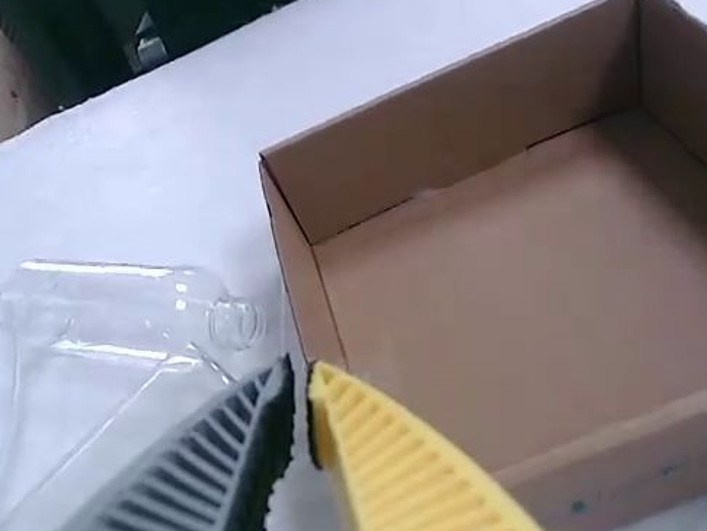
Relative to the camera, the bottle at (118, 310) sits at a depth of 11.2 in.
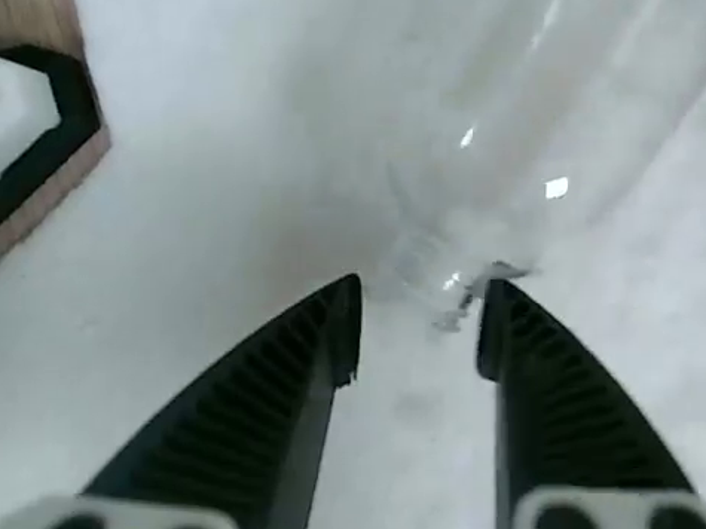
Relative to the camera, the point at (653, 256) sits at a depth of 5.5 in.
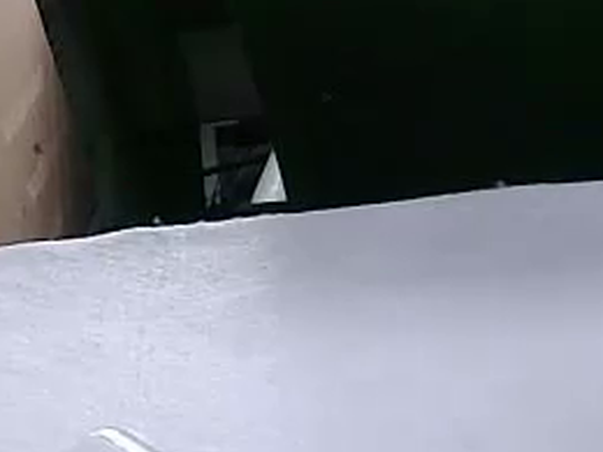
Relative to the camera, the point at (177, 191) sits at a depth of 62.5 in.
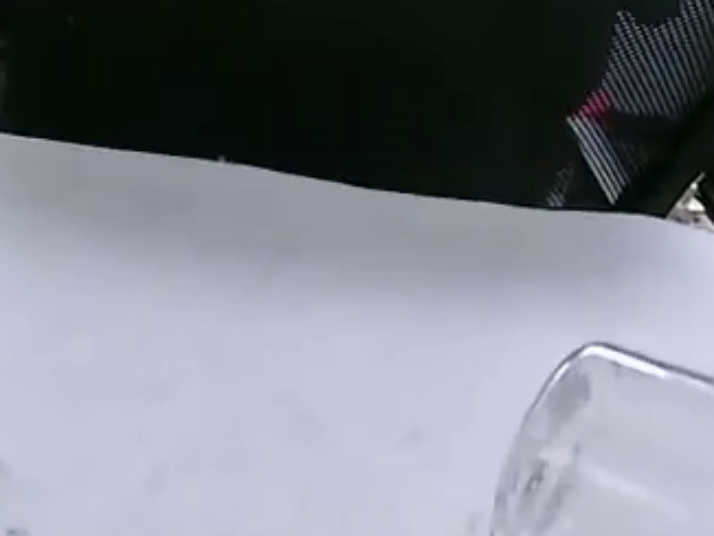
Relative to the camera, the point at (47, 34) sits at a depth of 21.5 in.
